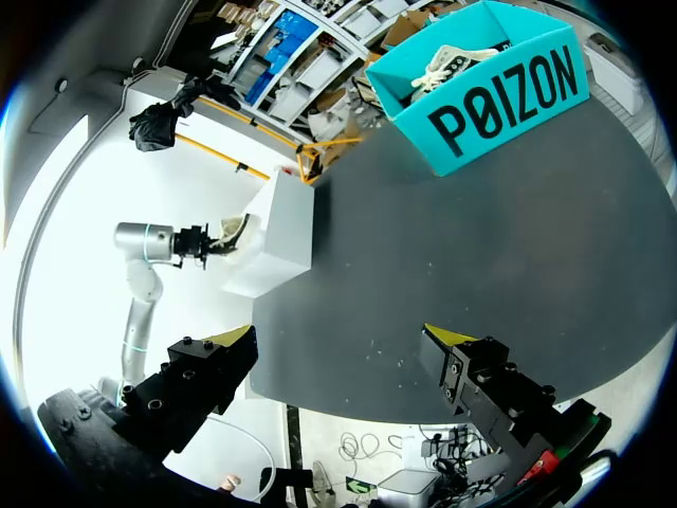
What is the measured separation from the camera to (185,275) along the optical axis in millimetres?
1293

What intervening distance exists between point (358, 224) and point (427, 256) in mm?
197

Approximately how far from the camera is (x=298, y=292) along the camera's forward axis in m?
0.594

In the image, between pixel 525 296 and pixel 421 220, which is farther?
pixel 421 220

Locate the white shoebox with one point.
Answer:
[280,229]

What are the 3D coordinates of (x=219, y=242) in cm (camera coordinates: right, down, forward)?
(-34.1, -2.4, 57.0)

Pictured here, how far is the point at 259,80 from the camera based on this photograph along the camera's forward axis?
1649mm

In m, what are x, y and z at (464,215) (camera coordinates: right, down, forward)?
(0.196, -0.056, 0.309)

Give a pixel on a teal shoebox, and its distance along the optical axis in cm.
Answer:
(497, 90), 19.1 cm

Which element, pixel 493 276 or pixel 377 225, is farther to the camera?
pixel 377 225

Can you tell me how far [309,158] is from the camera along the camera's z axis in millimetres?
2284

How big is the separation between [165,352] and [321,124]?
8.662 ft

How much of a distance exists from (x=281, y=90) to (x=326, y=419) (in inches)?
112.17

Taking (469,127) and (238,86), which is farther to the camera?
(238,86)

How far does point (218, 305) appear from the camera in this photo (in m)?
1.404

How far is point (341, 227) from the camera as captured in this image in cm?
54.2

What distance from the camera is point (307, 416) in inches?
54.69

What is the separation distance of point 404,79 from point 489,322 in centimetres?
54.1

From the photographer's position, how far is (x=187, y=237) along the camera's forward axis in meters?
0.486
